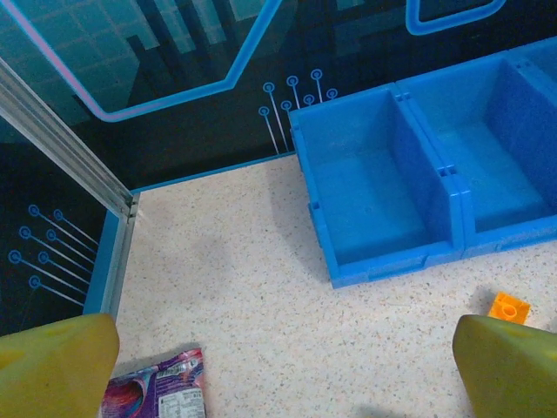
If this photo were rotated 90 degrees counterclockwise, would the small packet @ (165, 389) be above or below the orange-yellow lego @ (507, 308)?
A) below
B) above
A
Which way should the gripper move sideways to bump into the orange-yellow lego @ (507, 308), right or left, from the camera's view?
A) left
B) right
B
Nudging the small packet @ (165, 389) so it sits further from the image's vertical centre line means moving it which way, right or left?
A) right
B) left
B
In pixel coordinates where y counts downward from the top row, which of the orange-yellow lego @ (507, 308) or the small packet @ (165, 389) has the smaller y value?
A) the small packet
B) the orange-yellow lego
B
